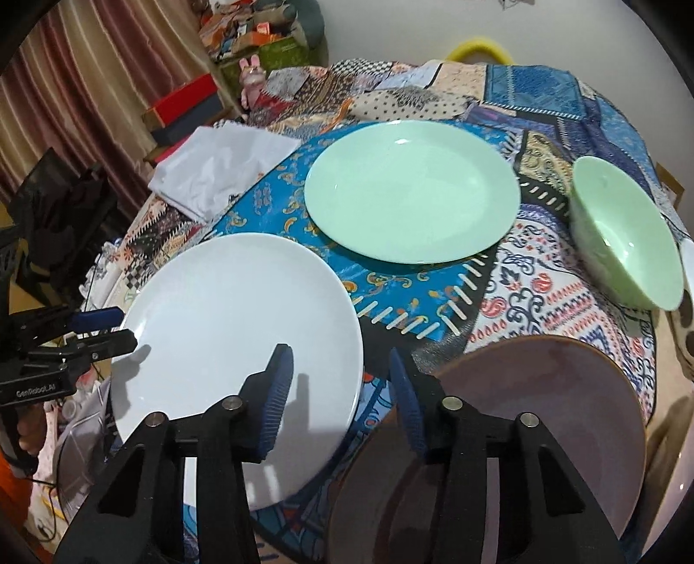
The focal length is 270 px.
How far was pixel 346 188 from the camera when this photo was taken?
217mm

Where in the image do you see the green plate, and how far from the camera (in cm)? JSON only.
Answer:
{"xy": [412, 191], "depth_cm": 20.5}

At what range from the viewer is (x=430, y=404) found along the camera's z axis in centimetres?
7.7

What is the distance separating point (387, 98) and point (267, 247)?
43.7cm

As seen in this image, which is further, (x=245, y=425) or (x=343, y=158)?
(x=343, y=158)

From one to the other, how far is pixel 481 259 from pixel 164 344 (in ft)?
0.760

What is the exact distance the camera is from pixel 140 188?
115.0cm

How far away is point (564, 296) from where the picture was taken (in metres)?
0.123

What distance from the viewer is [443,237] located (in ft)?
0.567

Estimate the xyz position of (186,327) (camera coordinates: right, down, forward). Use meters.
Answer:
(-0.113, 0.029, 0.175)

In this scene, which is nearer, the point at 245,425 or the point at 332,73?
the point at 245,425

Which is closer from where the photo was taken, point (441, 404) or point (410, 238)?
point (441, 404)

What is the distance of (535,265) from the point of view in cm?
14.0

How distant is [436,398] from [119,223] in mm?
1763

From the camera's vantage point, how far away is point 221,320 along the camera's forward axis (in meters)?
0.174

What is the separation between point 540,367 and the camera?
0.101 metres

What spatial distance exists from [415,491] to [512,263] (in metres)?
0.142

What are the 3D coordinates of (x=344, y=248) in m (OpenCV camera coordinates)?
(0.004, -0.029, 0.190)

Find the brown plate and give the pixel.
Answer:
(584, 419)
